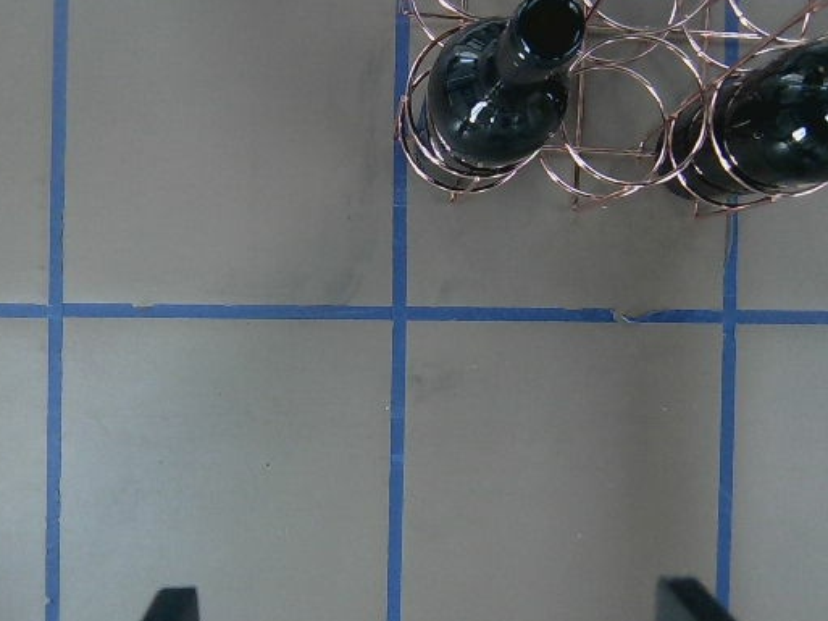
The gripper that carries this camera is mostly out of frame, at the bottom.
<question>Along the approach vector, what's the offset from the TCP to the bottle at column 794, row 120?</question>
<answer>About 22.3 centimeters</answer>
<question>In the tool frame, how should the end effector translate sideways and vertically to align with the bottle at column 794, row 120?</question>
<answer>Right 20.1 centimeters; up 13.9 centimeters</answer>
